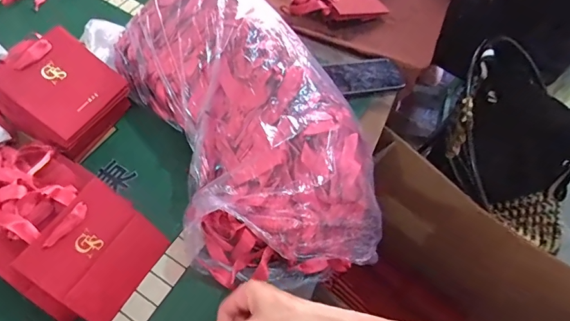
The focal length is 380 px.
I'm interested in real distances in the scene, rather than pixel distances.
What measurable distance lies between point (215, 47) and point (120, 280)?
343mm

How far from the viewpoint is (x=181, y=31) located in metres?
0.570

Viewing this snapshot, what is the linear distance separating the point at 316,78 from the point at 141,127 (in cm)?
29.7

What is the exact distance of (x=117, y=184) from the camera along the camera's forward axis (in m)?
0.559

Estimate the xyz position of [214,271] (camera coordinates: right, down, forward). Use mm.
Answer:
(-96, 149, 502)

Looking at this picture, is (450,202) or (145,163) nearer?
(145,163)

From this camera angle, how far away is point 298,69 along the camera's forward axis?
0.555 m

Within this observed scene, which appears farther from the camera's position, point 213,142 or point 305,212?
point 213,142

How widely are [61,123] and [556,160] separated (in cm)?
104.2

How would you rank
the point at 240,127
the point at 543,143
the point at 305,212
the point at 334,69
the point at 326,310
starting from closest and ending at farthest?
the point at 326,310 < the point at 305,212 < the point at 240,127 < the point at 334,69 < the point at 543,143

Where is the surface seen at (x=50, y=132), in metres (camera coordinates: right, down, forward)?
(-0.341, -0.041, 0.520)

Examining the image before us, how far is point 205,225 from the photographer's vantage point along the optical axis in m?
0.523

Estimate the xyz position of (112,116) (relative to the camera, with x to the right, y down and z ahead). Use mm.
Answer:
(-276, -70, 585)

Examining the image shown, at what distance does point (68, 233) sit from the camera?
1.437 ft

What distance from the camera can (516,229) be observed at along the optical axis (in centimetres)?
90.0

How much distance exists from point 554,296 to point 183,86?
780 millimetres

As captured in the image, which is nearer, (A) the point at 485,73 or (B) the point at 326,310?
(B) the point at 326,310

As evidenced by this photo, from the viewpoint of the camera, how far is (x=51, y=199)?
0.448 m

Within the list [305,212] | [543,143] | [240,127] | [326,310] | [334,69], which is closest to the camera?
[326,310]

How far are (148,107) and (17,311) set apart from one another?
1.163 feet

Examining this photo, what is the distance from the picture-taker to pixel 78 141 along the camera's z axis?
533mm

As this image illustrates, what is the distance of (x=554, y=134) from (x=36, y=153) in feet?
3.293

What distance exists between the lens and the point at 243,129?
534mm
